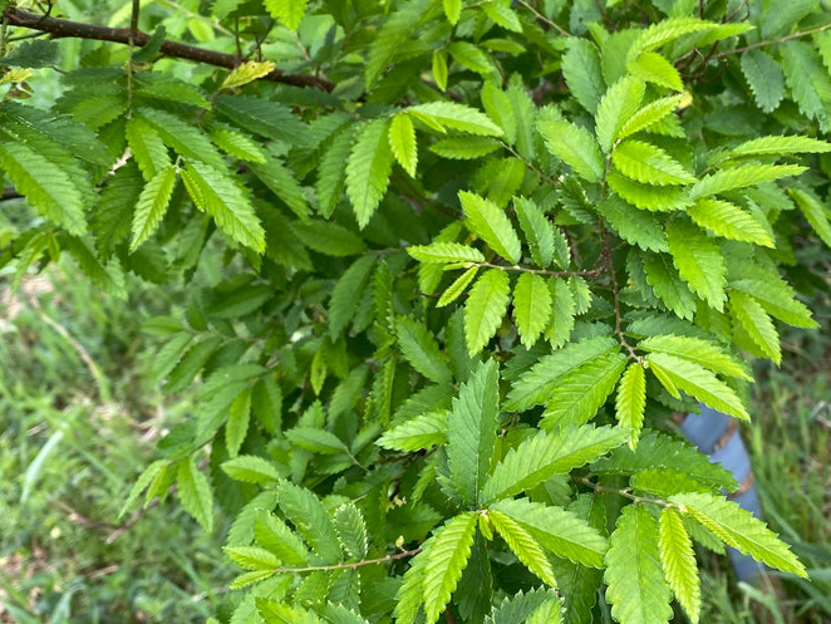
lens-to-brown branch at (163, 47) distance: 19 inches
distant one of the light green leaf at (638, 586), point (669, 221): Point (669, 221)
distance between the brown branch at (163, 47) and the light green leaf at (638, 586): 12 inches
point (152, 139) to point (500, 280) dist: 6 inches
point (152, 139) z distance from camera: 17 inches
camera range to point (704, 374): 15 inches
